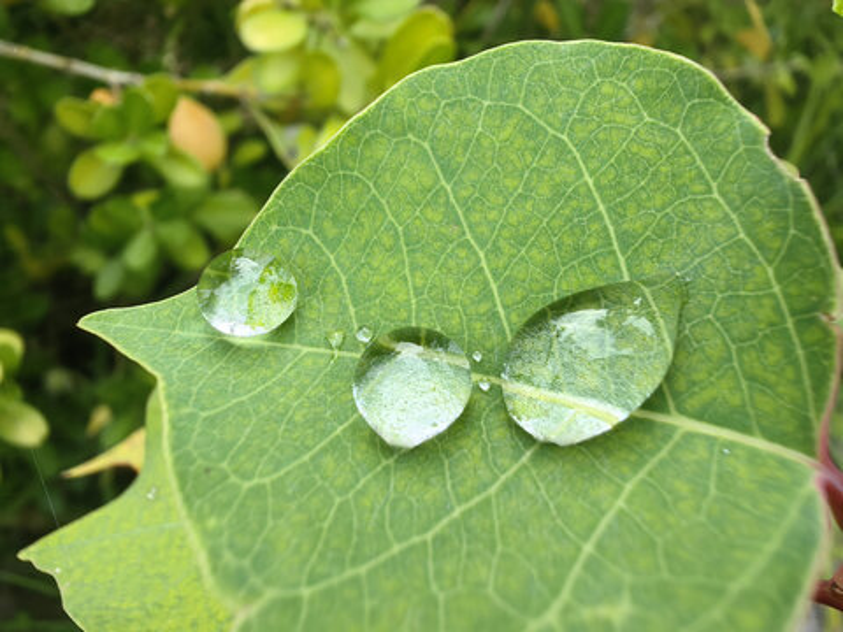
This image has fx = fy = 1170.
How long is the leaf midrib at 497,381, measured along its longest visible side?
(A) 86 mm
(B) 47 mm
B
